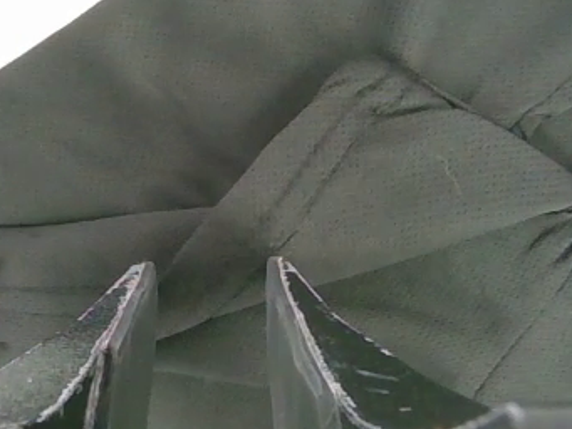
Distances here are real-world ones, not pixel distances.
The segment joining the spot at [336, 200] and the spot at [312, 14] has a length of 49 mm.
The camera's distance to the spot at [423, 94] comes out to 165 mm.
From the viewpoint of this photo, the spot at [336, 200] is 162 mm away.
